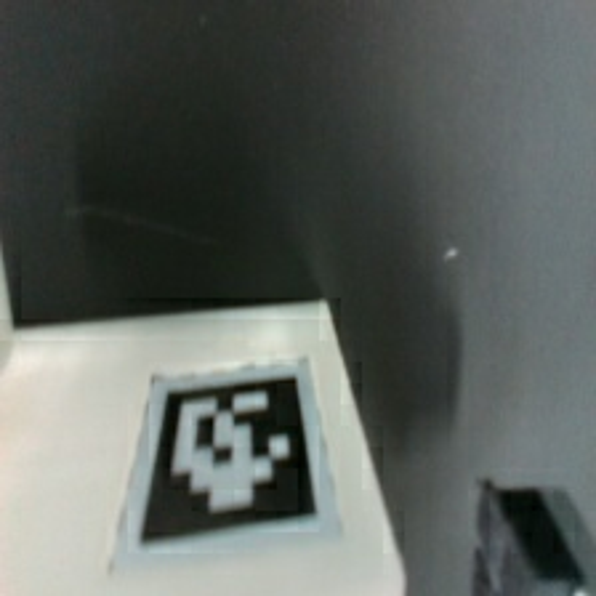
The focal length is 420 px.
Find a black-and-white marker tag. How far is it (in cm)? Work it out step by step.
Location: (238, 458)
Opposite edges: (133, 471), (323, 448)
Size in the image = √((323 - 133)² + (471 - 448)²) = 191 px
Real size ≈ 2.6 cm
Depth = focal length × real size / size in the image = 420 × 2.6 / 191 = 5.7 cm
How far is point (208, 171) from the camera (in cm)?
7.8
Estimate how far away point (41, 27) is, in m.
0.07
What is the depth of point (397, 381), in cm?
9.1
